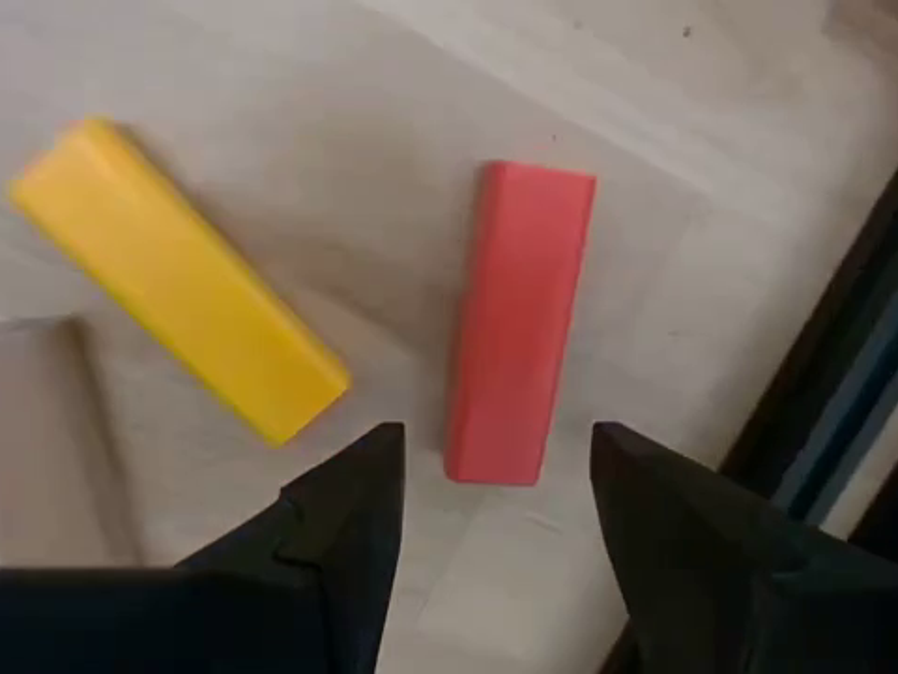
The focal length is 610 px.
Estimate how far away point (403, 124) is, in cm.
13.6
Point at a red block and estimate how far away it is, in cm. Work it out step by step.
Pixel: (521, 321)
Edges: (487, 483), (540, 167)
Size in the image = √((540 − 487)² + (483 − 167)²) = 320 px
True size ≈ 7.5 cm
Depth = focal length × true size ÷ size in the image = 610 × 7.5 ÷ 320 = 14.3 cm
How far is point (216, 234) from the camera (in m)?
0.131
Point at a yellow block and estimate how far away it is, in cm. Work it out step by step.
Pixel: (180, 278)
Edges: (52, 148), (318, 414)
Size in the image = √((318 − 52)² + (414 − 148)²) = 376 px
True size ≈ 7.5 cm
Depth = focal length × true size ÷ size in the image = 610 × 7.5 ÷ 376 = 12.2 cm
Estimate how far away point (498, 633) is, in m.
0.176
